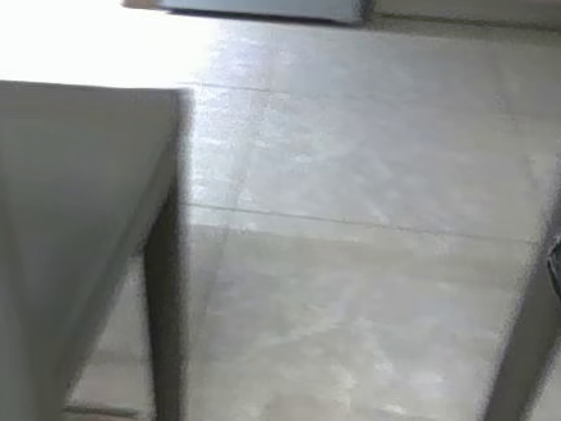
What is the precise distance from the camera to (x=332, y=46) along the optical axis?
233.7cm

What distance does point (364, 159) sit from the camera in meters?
1.78

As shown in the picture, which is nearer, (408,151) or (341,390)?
(341,390)

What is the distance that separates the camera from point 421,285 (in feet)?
4.65

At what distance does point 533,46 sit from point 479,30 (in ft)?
0.57

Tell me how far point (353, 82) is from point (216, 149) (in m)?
0.50

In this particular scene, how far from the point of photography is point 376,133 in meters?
1.89

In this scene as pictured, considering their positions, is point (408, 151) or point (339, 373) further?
point (408, 151)

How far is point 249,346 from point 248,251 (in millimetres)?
253

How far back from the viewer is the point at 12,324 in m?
0.32

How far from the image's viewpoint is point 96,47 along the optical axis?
87.79 inches

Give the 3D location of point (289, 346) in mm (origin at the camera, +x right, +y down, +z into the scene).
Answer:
(13, 210, 1257)

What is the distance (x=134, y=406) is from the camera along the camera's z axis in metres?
1.12

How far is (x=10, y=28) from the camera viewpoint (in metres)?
2.33

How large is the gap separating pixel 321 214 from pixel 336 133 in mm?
344

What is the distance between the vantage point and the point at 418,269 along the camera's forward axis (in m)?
1.45

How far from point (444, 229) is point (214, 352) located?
554mm

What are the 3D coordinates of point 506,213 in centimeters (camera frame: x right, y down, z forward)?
(42.6, 1.1, 163.3)

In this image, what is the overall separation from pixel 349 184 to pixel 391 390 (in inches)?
23.12

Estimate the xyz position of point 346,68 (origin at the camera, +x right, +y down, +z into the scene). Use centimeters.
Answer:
(16.7, -36.1, 220.2)
